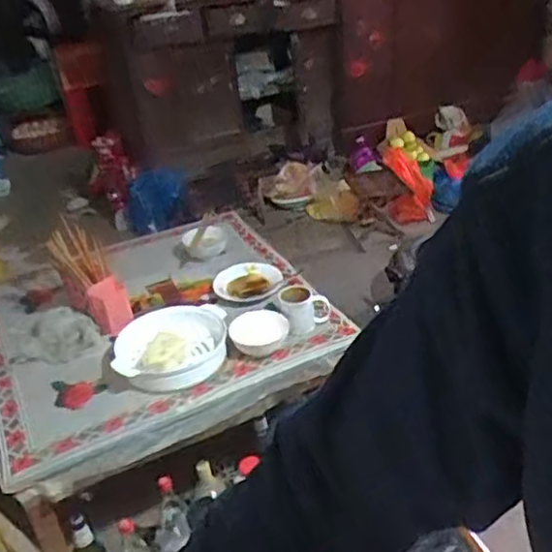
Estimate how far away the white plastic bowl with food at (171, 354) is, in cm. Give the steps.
Opposite edges: (112, 348), (227, 348)
Actual span ~ 25.0 cm
Span in pixels = 227 - 112 = 115 px
Focal length ~ 650 px
Depth = focal length * actual span / span in pixels = 650 * 25.0 / 115 = 141.3 cm
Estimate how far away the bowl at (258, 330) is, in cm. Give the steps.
Opposite edges: (228, 332), (289, 332)
Actual span ~ 14.1 cm
Span in pixels = 289 - 228 = 61 px
Depth = focal length * actual span / span in pixels = 650 * 14.1 / 61 = 150.2 cm
